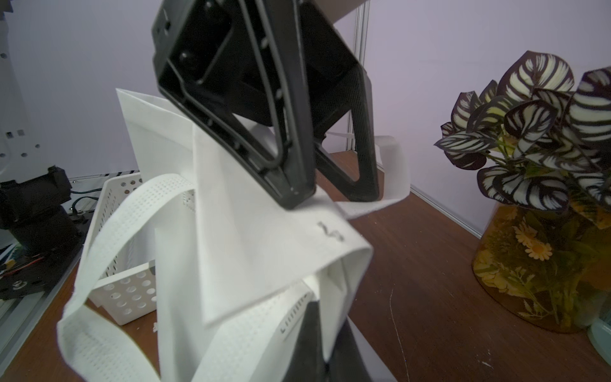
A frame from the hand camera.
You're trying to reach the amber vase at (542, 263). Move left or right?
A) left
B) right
B

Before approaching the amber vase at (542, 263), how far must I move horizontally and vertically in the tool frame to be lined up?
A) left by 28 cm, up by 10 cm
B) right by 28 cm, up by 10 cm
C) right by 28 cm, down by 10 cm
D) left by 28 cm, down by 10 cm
C

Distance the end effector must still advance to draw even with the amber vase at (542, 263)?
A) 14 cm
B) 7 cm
A

